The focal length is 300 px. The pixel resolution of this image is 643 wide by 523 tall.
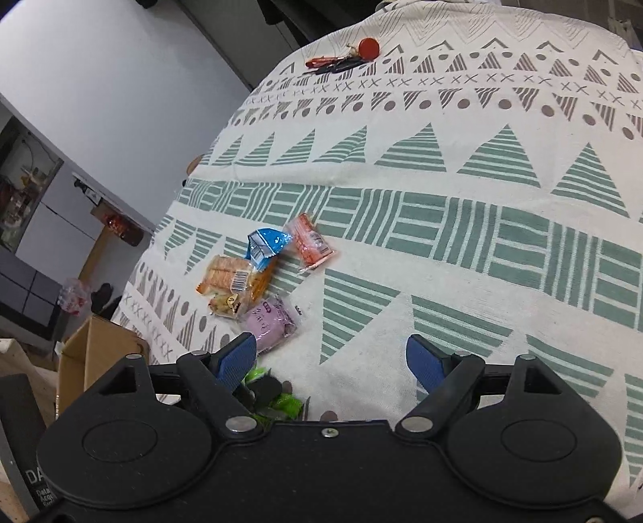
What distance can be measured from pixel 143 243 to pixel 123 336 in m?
1.507

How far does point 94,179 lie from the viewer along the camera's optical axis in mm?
979

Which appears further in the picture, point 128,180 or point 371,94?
point 128,180

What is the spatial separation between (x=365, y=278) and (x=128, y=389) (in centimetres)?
18.4

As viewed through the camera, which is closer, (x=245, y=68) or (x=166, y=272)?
(x=166, y=272)

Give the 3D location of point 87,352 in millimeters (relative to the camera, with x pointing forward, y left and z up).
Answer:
(253, 284, -103)

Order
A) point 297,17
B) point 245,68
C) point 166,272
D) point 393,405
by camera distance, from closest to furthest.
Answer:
point 393,405 → point 166,272 → point 297,17 → point 245,68

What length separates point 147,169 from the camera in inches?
46.20

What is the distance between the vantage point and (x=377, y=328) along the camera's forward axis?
0.204 meters

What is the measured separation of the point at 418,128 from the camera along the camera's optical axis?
0.922 feet

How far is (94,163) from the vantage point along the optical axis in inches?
37.57

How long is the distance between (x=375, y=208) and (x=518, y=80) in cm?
23.1

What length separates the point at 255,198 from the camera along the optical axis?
0.364 meters

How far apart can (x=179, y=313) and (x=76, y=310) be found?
2.221m

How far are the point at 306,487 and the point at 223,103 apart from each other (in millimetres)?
1718

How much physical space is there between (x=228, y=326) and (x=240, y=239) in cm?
11.2

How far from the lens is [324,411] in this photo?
0.188 meters

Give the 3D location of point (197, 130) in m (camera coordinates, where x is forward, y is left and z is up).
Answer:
(1.321, 0.678, 0.685)

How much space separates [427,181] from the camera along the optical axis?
0.791ft

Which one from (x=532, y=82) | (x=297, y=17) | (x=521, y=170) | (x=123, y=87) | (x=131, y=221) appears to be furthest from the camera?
(x=131, y=221)

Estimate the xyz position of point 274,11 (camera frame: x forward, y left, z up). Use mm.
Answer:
(651, 168, 756)

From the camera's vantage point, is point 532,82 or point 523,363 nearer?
point 523,363

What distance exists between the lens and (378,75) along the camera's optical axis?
0.367 m
